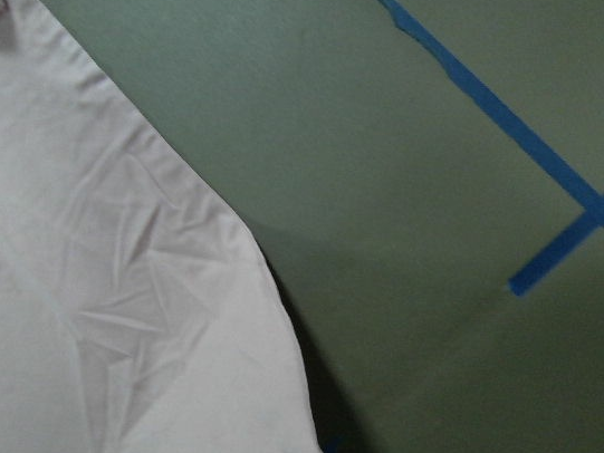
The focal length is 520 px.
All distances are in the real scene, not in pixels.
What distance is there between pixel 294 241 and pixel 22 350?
0.17 metres

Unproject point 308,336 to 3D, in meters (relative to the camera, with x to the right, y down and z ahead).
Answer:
(0.004, 0.059, 0.274)

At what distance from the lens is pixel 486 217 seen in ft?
0.88

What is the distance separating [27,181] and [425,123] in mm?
234

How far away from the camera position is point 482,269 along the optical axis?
0.27m

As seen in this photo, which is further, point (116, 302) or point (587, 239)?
point (116, 302)

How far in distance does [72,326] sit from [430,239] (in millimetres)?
206

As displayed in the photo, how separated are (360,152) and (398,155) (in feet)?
0.07

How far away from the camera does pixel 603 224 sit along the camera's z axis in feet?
0.85

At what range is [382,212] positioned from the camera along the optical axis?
276 millimetres

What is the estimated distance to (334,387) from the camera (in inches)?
10.60

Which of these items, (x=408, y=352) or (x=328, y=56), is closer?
(x=408, y=352)

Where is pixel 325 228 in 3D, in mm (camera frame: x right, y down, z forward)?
(13, 1, 279)

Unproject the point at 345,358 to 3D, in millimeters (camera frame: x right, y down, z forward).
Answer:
(23, 70, 270)

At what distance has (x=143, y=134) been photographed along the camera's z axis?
298mm

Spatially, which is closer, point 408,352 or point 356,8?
point 408,352

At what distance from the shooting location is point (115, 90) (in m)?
0.30

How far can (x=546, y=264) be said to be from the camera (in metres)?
0.26

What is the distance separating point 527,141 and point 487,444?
0.15 m

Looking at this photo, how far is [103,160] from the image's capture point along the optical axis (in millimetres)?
300

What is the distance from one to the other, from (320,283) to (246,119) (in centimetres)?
10.1
